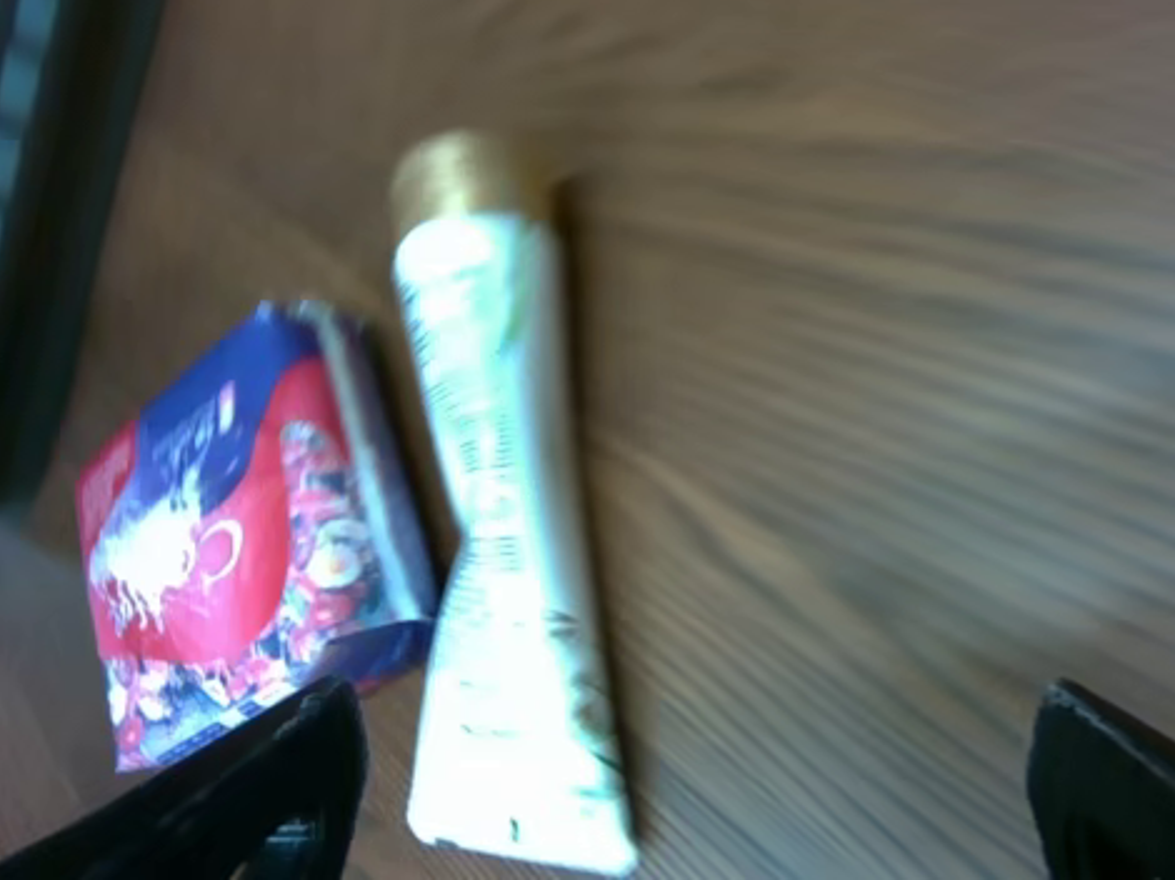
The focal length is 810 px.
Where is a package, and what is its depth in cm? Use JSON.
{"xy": [258, 568], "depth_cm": 24.4}
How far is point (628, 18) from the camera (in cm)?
27.2
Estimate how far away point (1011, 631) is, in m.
0.193
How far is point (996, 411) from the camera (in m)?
0.201
